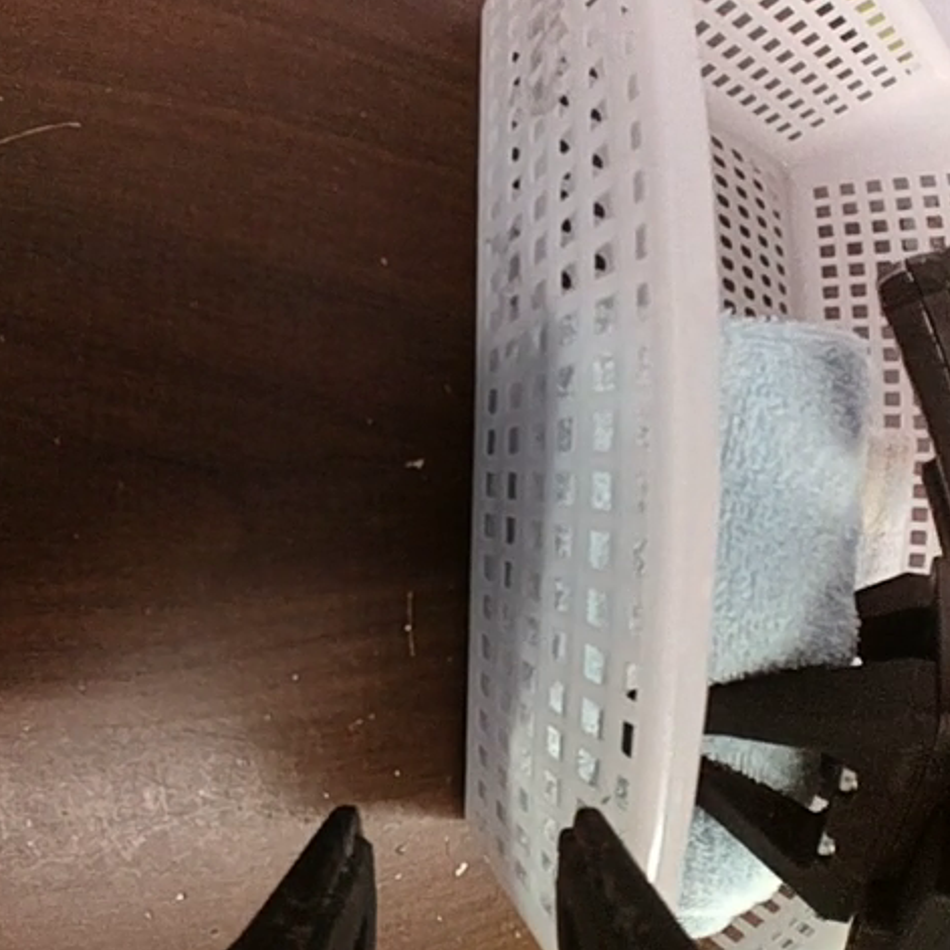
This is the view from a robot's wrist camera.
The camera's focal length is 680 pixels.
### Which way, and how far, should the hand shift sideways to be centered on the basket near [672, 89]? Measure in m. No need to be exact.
0.03 meters right.

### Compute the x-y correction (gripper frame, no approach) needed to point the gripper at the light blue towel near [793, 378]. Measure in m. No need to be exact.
Move the gripper 0.08 meters right and 0.05 meters up.

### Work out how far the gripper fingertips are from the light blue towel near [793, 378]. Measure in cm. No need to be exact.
Something like 12 centimeters.

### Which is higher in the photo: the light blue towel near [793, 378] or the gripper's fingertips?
The light blue towel near [793, 378] is higher in the photo.

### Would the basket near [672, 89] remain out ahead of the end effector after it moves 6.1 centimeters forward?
nope

